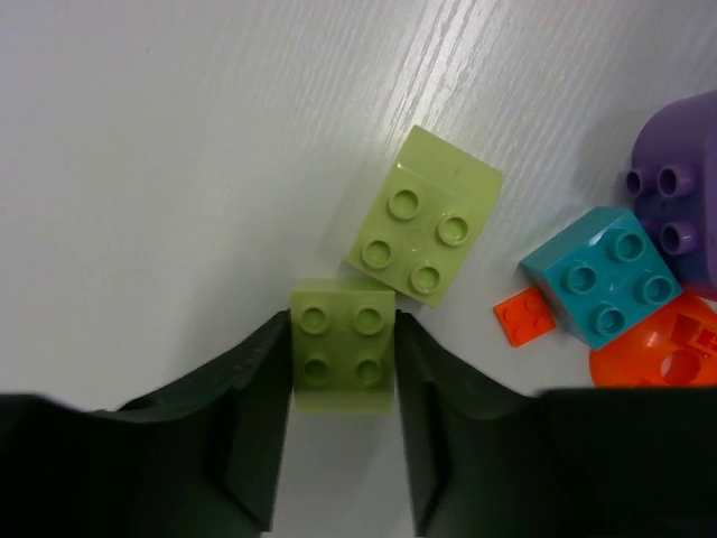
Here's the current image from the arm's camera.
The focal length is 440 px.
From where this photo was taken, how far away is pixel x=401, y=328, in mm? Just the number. 126
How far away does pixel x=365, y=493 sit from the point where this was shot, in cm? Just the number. 16.3
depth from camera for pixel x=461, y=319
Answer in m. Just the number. 0.151
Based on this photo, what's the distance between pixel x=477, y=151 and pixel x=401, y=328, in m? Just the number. 0.062
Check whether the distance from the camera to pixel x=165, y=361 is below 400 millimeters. Yes.
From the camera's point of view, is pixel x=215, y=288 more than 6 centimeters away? Yes.
